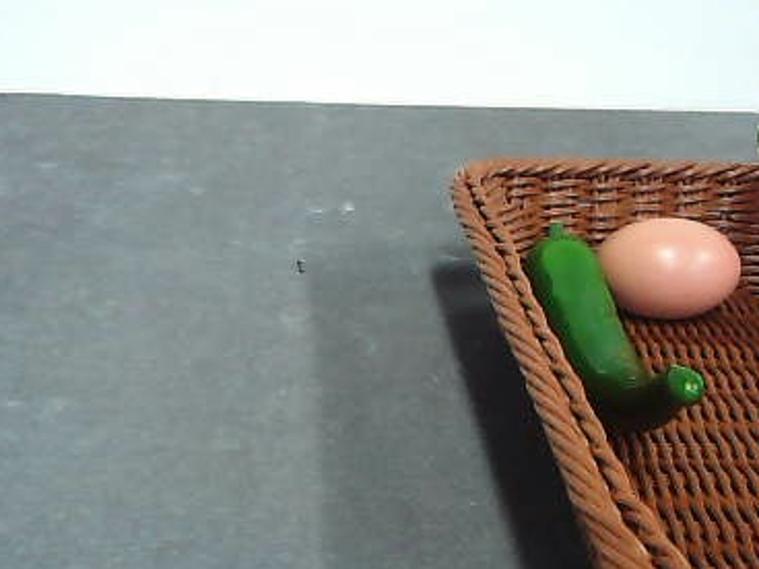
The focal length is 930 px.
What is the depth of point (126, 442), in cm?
34.7
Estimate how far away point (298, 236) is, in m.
0.51
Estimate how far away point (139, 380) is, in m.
0.38
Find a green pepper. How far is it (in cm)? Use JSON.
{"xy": [630, 398], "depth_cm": 31.8}
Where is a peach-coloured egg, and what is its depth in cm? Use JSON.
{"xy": [671, 266], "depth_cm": 39.4}
